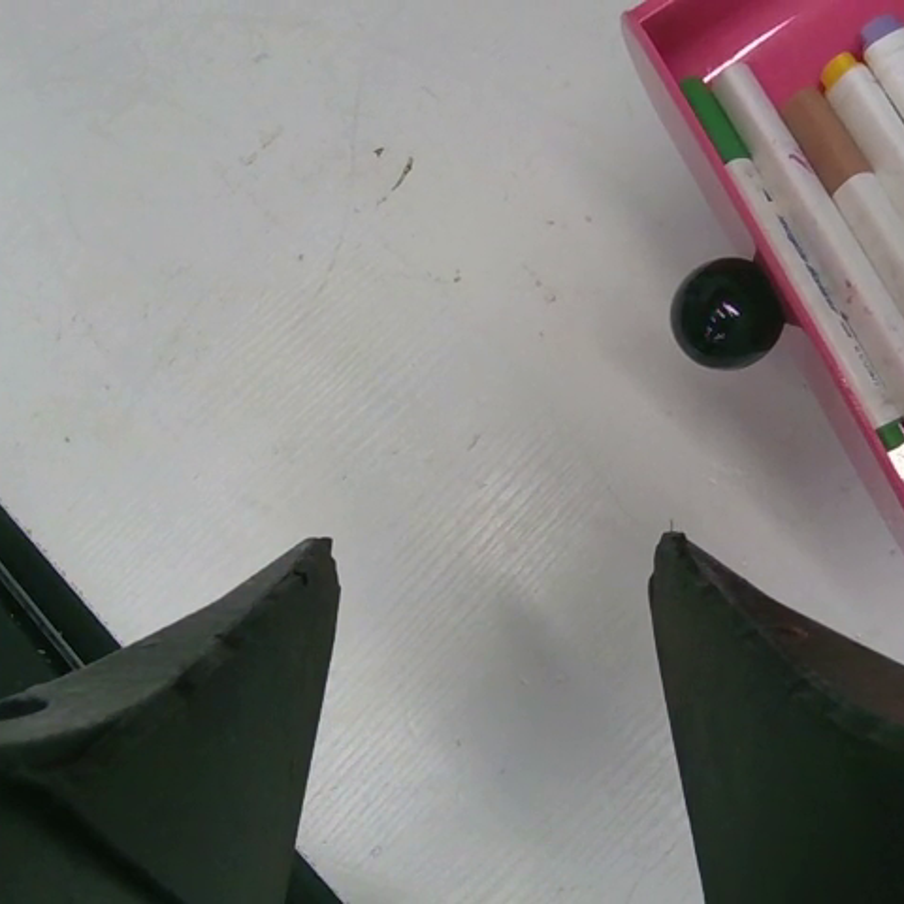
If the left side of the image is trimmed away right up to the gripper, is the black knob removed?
no
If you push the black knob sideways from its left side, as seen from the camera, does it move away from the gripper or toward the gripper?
away from the gripper
